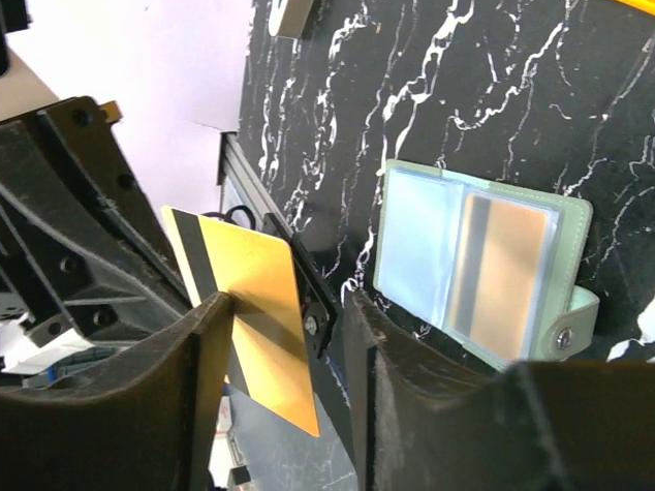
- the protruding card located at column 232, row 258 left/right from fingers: left: 1.5 centimetres
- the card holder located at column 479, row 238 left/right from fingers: right: 10.7 centimetres
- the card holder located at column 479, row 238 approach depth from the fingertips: 8.5 centimetres
